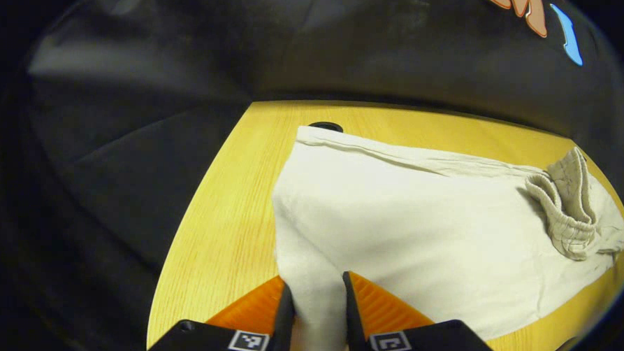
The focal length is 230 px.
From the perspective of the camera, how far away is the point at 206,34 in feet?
0.880

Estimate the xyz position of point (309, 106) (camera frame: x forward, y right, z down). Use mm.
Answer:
(419, -5, -153)

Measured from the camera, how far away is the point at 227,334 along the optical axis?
6.3 cm

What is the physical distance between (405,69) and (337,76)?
128 mm

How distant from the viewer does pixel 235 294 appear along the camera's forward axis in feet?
0.492

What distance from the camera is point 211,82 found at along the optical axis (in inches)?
13.62

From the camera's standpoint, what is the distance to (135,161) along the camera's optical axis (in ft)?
1.089

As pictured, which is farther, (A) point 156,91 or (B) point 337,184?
(A) point 156,91

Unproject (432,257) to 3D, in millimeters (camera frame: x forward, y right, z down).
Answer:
(151, 98, 75)

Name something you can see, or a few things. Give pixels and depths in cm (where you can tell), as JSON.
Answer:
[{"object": "ribbed waistband", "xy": [564, 206]}, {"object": "yellow wooden table", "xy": [215, 227], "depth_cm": 20.2}]

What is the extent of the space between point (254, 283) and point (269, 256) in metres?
0.030

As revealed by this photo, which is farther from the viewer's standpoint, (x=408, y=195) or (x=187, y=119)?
(x=187, y=119)

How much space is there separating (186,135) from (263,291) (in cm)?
38.6

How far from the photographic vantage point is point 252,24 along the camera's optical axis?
268mm

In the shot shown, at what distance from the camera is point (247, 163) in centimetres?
28.1

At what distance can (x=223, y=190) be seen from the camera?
243 millimetres

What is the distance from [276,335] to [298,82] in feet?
1.346

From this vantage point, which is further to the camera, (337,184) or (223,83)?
(223,83)
